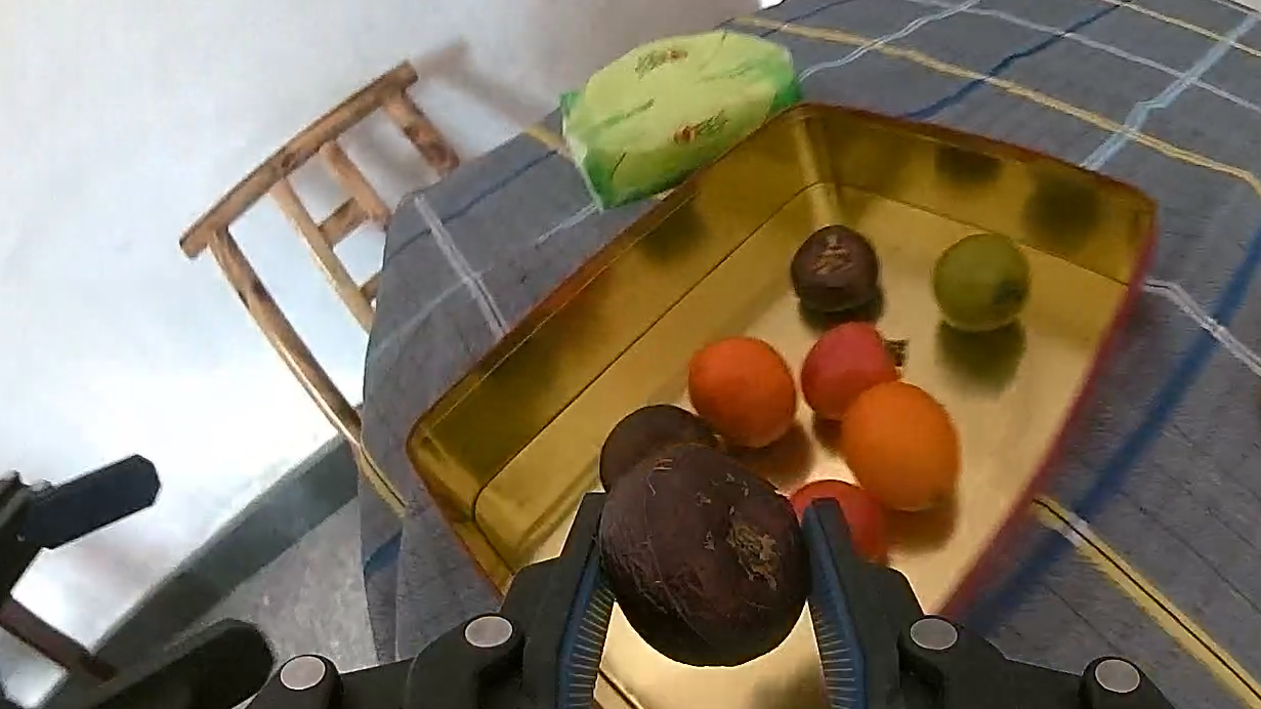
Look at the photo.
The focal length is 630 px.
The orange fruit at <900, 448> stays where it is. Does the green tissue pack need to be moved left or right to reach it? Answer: Right.
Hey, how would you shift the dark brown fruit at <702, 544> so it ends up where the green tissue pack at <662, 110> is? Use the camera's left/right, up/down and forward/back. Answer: Left by 23 mm / up by 160 mm / forward by 227 mm.
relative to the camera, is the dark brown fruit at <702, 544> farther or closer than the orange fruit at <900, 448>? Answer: Closer.
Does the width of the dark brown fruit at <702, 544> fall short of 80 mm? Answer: Yes.
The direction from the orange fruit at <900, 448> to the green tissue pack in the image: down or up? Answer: Up.
